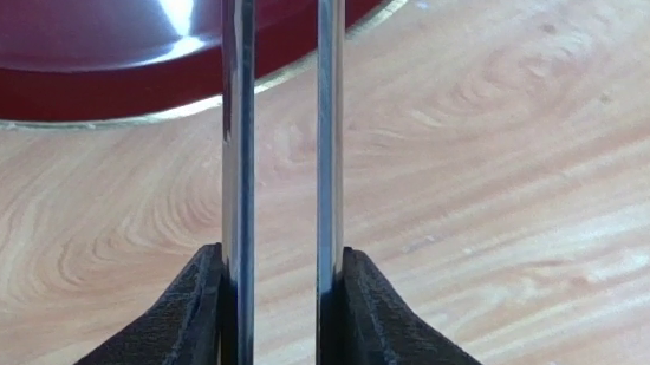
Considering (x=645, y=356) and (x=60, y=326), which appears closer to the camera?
(x=60, y=326)

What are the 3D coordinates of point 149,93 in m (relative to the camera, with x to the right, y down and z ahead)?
(-0.055, -0.028, 0.236)

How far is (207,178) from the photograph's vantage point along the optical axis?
0.272m

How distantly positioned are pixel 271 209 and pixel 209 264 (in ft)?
0.486

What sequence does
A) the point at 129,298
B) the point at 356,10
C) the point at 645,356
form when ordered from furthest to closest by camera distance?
the point at 645,356, the point at 129,298, the point at 356,10

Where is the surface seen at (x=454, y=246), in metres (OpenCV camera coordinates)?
(0.048, 0.024, 0.292)

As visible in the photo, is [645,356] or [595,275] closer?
[595,275]

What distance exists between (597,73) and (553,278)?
83mm

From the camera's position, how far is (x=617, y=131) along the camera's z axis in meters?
0.275

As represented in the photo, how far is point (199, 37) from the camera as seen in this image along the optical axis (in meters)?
0.244

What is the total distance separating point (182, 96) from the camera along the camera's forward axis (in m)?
0.233

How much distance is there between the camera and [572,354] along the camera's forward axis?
321 millimetres

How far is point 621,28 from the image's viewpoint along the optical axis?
25.8cm

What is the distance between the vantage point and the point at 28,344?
0.983ft

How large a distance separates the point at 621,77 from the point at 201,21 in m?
0.143

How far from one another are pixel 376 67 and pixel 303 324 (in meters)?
0.108

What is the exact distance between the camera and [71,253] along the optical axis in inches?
11.10

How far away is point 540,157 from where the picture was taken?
27.8 cm

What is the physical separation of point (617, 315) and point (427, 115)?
0.121 meters

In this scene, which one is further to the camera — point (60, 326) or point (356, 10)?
point (60, 326)

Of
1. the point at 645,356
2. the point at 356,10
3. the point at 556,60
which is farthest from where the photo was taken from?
the point at 645,356

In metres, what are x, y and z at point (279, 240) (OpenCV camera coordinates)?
(-0.017, 0.021, 0.286)
